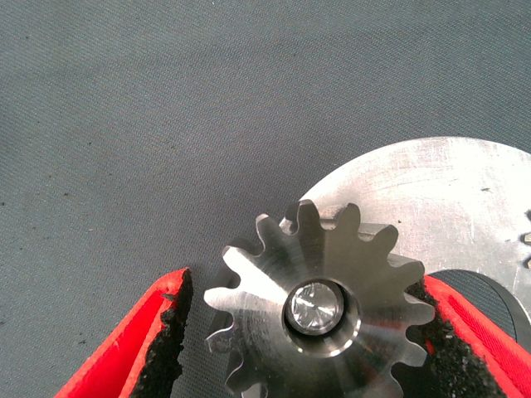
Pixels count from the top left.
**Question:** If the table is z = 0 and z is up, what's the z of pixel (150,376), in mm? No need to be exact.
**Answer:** 43 mm

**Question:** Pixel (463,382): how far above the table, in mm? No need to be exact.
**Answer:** 46 mm

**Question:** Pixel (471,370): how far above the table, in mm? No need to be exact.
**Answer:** 46 mm

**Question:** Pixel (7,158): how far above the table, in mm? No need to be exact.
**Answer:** 0 mm

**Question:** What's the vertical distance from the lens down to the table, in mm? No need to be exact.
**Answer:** 112 mm

